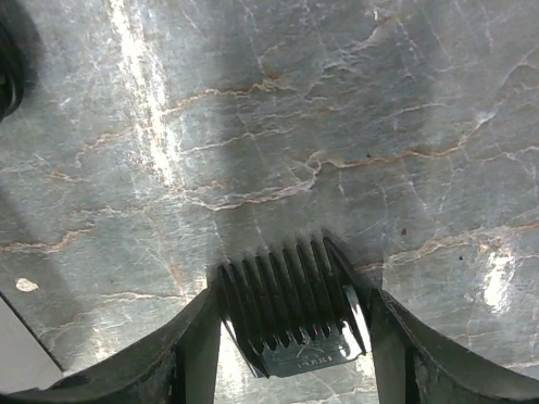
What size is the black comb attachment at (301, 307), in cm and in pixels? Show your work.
Real span ~ 4.7 cm
Opposite edges: (229, 328), (357, 292)
Apparent span = sqrt((357 - 229)**2 + (328 - 292)**2) = 133 px
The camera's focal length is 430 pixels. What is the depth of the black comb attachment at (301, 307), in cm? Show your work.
Distance from the camera = focal length * real span / apparent span = 430 * 4.7 / 133 = 15.2 cm
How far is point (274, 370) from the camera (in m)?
0.16
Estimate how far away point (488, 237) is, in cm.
13.9
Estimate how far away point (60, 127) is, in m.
0.12
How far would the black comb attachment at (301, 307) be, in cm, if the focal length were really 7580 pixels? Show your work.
Distance from the camera = focal length * real span / apparent span = 7580 * 4.7 / 133 = 267.9 cm
